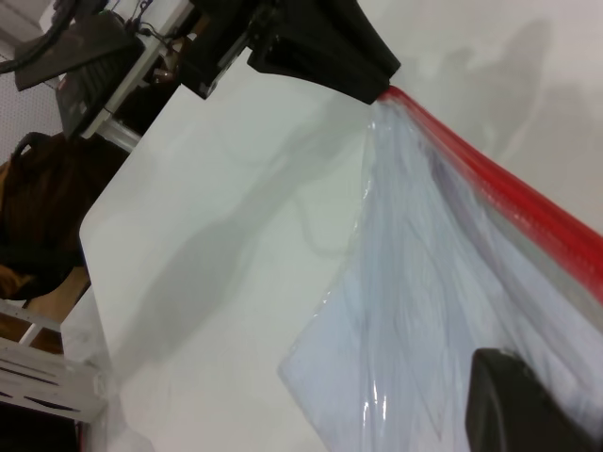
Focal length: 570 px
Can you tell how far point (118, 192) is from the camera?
29.8 in, roughly.
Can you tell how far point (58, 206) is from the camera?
66.7 in, roughly.
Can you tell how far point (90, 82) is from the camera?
42.5 in, roughly.
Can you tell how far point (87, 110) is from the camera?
40.3 in, roughly.
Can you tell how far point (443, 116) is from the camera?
16.2 in, roughly.
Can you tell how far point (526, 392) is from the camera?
4.0 in, roughly.
